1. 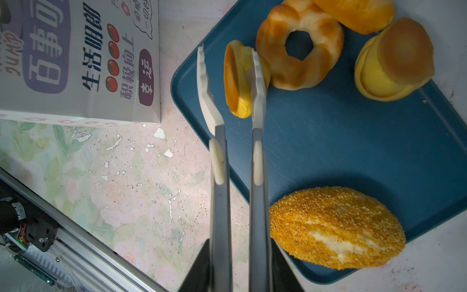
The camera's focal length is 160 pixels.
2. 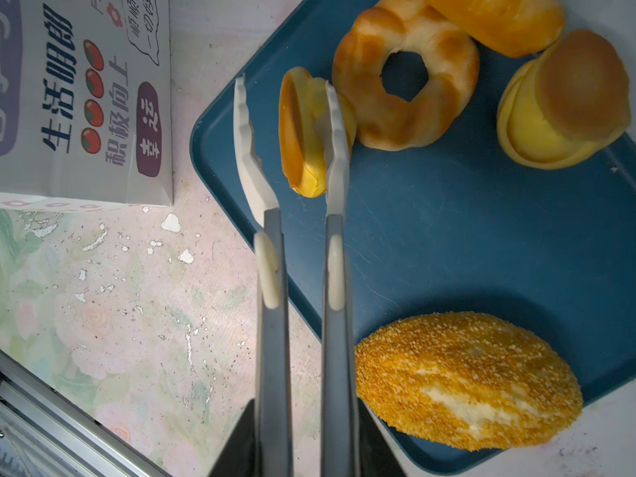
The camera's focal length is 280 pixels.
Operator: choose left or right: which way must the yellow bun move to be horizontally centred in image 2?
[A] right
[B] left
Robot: B
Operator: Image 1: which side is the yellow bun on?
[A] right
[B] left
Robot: A
